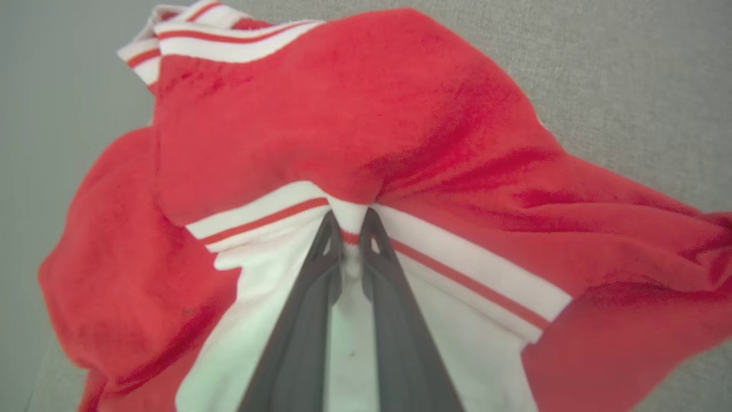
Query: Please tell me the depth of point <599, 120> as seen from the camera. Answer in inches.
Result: 6.1 inches.
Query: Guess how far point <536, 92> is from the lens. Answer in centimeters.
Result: 16.4 centimeters.
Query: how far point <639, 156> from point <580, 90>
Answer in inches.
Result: 2.0 inches.
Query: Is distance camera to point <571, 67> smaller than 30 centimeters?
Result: Yes.
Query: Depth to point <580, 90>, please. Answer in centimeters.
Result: 16.3 centimeters.
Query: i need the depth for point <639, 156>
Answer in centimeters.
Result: 14.7 centimeters.
